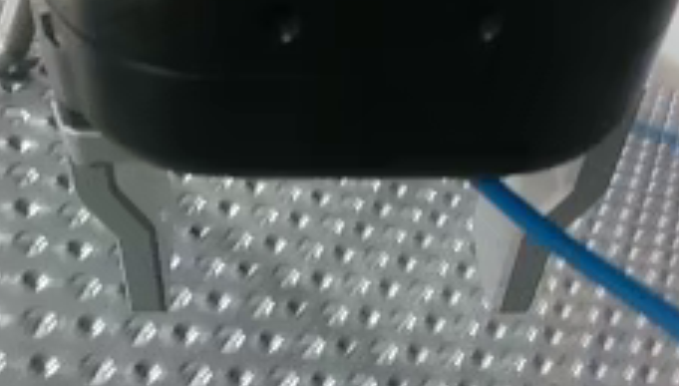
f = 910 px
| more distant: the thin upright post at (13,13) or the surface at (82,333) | The thin upright post at (13,13) |
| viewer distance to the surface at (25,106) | 0.29 m |
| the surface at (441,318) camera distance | 0.32 m |
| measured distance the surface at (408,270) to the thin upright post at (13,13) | 0.16 m |
